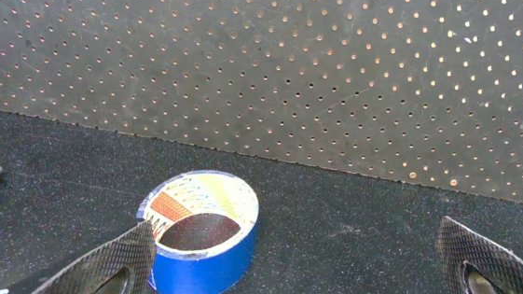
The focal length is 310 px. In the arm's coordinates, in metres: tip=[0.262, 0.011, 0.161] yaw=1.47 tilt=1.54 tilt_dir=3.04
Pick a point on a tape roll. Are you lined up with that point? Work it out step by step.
Tape roll: pixel (201, 237)
Going straight down, the gripper lands: below the picture
Offset right in the picture: about -0.065 m
Offset up in the picture: about 0.114 m
Picture right, in the arm's axes = (cos(yaw), sin(yaw)) = (cos(1.47), sin(1.47)) = (0.101, 0.995)
Picture up, in the arm's axes = (-sin(yaw), cos(yaw)) = (-0.995, 0.101)
Move = offset right * picture right + offset up * picture up = -0.065 * (0.101, 0.995) + 0.114 * (-0.995, 0.101) = (-0.120, -0.053) m
Goal = tip + move = (0.262, 0.011) + (-0.120, -0.053) = (0.142, -0.042) m
Length of the move = sqrt((-0.120)^2 + (-0.053)^2) = 0.131 m
Lined up (within 0.02 m)? 0.131 >= 0.02, so no
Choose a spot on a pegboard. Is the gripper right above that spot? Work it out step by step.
Pegboard: pixel (374, 79)
Going straight down, the gripper lands: below the picture
Offset right in the picture: about 0.083 m
Offset up in the picture: about 0.238 m
Picture right, in the arm's axes = (cos(yaw), sin(yaw)) = (cos(1.47), sin(1.47)) = (0.101, 0.995)
Picture up, in the arm's axes = (-sin(yaw), cos(yaw)) = (-0.995, 0.101)
Move = offset right * picture right + offset up * picture up = 0.083 * (0.101, 0.995) + 0.238 * (-0.995, 0.101) = (-0.228, 0.107) m
Goal = tip + move = (0.262, 0.011) + (-0.228, 0.107) = (0.034, 0.118) m
Length of the move = sqrt((-0.228)^2 + 0.107^2) = 0.252 m
Lined up (within 0.02 m)? 0.252 >= 0.02, so no
